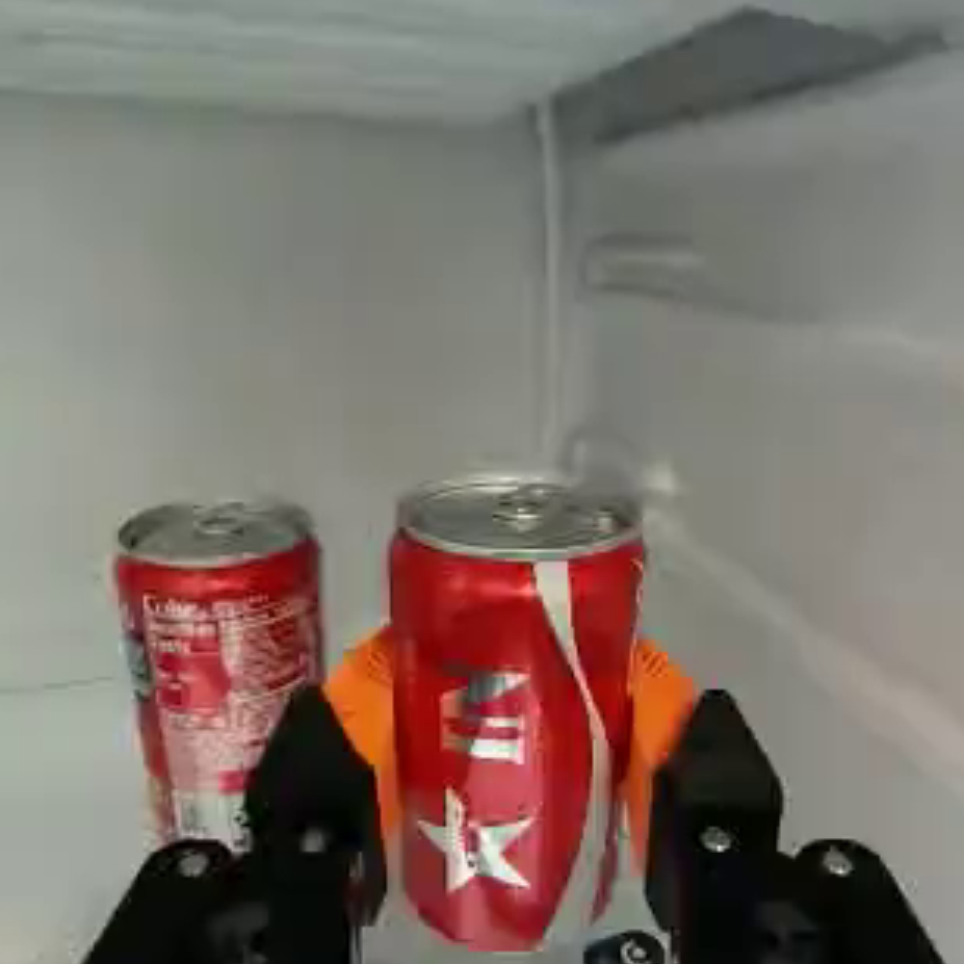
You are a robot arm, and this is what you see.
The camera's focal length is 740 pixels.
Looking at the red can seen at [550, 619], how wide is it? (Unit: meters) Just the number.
0.050

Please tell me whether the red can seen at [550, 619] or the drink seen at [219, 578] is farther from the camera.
drink

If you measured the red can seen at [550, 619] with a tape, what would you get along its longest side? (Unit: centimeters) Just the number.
10.4

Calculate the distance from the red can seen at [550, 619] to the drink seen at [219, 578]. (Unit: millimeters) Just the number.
105

